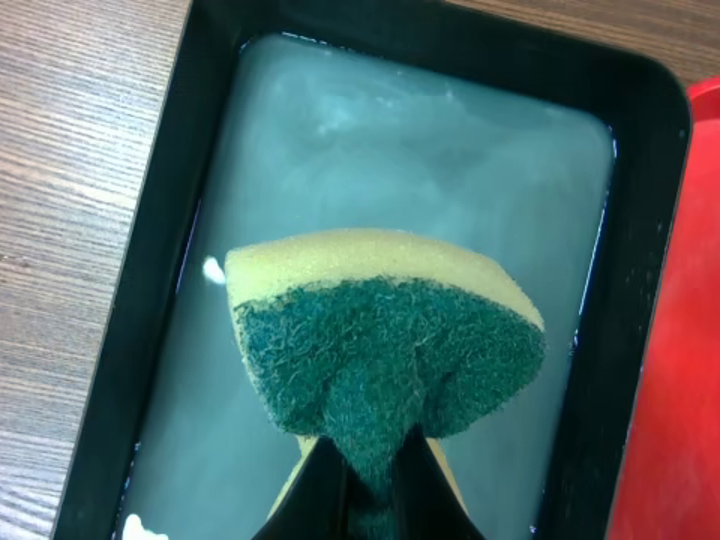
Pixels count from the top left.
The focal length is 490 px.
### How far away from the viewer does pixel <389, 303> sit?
7.0 cm.

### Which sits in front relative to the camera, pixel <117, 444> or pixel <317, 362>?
Pixel <317, 362>.

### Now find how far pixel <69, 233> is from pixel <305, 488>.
19.1 cm.

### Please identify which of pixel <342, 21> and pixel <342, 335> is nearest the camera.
Pixel <342, 335>.

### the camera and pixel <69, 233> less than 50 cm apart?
Yep.

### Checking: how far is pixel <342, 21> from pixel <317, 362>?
16.6 cm.

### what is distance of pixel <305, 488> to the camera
6.6 cm.

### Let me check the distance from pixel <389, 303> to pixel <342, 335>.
0.8 cm.

